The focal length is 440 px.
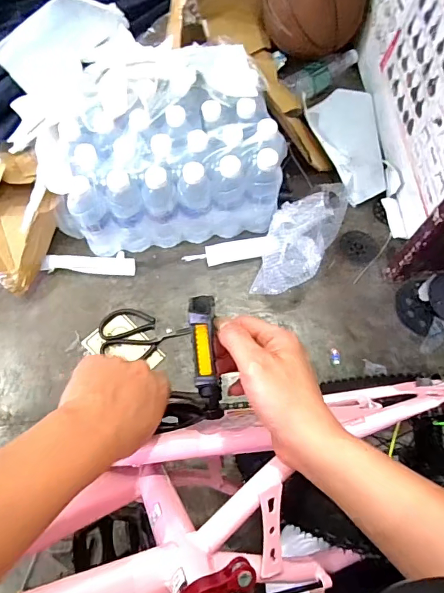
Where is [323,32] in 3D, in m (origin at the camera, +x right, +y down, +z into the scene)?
(0.228, -0.589, 0.982)

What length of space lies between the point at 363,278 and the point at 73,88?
0.642m

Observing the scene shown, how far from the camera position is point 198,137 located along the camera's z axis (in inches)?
28.98

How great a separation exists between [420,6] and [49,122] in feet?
2.281

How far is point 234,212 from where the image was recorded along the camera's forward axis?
0.817 metres

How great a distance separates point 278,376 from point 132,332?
1.776 feet

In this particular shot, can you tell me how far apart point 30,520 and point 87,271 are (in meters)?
0.656

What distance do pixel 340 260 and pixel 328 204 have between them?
11.7 centimetres

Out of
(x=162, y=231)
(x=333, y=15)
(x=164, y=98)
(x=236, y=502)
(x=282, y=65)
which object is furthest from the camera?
(x=282, y=65)

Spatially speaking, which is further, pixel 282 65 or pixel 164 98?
pixel 282 65

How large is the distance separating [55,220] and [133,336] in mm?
267

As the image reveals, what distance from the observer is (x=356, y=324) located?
849 millimetres

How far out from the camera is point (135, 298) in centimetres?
85.6

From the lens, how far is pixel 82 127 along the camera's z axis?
2.463 ft

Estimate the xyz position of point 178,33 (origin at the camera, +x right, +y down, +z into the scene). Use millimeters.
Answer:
(-75, -449, 749)

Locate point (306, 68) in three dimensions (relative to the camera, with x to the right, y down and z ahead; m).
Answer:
(0.198, -0.530, 1.022)

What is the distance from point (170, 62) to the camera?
746mm

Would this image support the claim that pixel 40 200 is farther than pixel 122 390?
Yes

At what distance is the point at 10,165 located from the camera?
854 millimetres

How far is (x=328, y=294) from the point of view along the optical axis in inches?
34.24

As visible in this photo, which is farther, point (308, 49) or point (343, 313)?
point (308, 49)

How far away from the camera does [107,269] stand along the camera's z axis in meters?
0.872

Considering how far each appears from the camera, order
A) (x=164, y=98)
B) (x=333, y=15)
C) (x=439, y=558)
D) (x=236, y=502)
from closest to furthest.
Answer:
(x=439, y=558)
(x=236, y=502)
(x=164, y=98)
(x=333, y=15)
